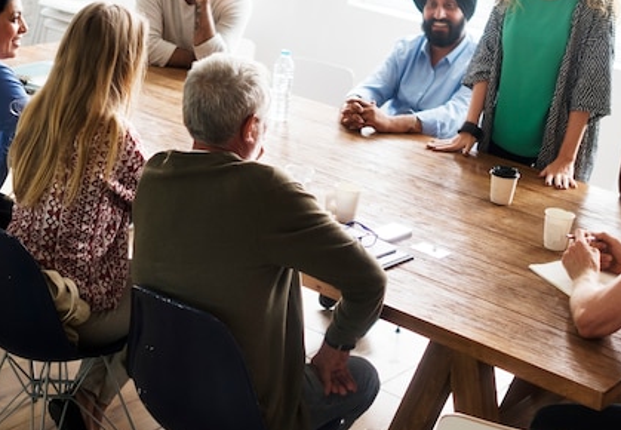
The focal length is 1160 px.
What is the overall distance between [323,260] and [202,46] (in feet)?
8.05

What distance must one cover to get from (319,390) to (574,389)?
0.60m

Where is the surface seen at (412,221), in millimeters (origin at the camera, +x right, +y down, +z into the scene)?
(272, 18, 3087)

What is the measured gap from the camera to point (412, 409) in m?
2.88

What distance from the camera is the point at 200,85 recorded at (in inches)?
94.7

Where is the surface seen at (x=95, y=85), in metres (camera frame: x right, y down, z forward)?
(-0.52, -0.32, 2.83)

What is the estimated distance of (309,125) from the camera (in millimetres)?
3950

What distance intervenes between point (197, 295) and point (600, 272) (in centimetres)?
105

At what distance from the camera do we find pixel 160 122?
3.71m

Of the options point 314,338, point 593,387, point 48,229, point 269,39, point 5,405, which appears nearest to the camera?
point 593,387

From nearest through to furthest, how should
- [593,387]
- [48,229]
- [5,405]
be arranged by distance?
[593,387], [48,229], [5,405]

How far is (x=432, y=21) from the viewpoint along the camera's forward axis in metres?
4.29

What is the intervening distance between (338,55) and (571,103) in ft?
8.77

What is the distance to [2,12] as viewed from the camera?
3273mm

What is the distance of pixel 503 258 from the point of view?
289 centimetres

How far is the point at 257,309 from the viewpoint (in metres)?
2.37

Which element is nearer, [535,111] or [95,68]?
[95,68]

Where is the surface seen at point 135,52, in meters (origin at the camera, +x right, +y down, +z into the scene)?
(-0.44, -0.41, 2.93)

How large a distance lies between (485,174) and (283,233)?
4.61 ft

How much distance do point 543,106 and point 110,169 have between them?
1.61 meters

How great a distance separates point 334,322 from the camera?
2522mm

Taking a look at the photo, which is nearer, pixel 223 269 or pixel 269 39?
pixel 223 269

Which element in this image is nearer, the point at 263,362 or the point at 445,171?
the point at 263,362
